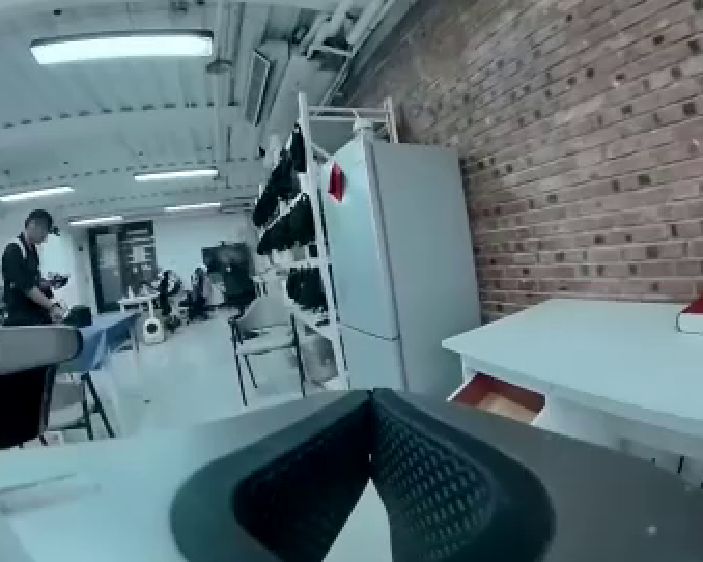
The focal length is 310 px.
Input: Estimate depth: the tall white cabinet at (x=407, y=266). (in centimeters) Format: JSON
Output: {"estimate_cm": 127.8}
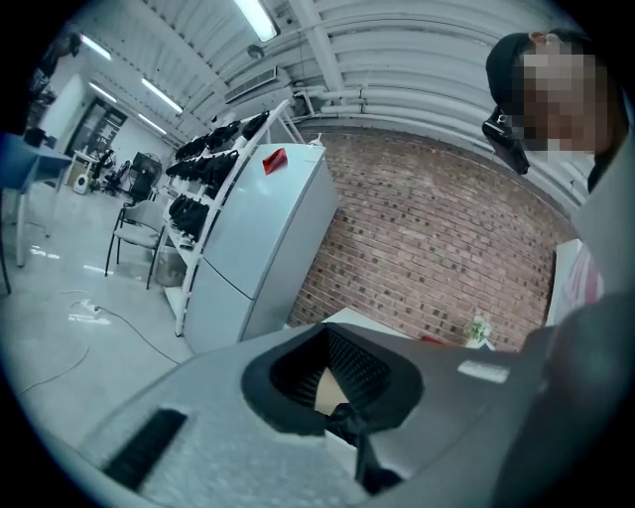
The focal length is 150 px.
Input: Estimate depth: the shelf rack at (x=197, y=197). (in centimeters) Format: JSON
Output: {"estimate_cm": 98.9}
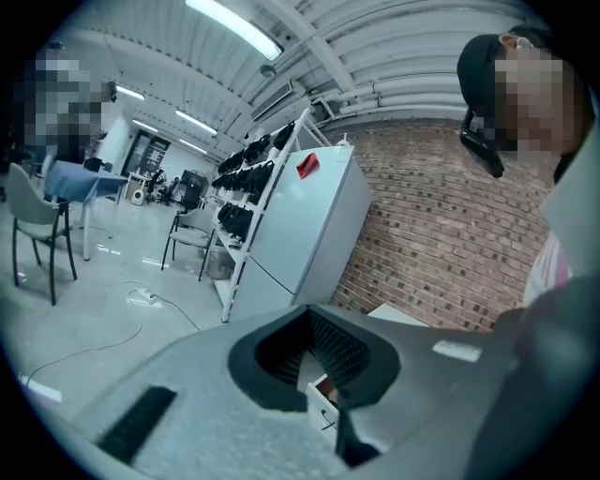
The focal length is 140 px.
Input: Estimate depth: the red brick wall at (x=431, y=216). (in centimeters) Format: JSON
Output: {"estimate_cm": 81.3}
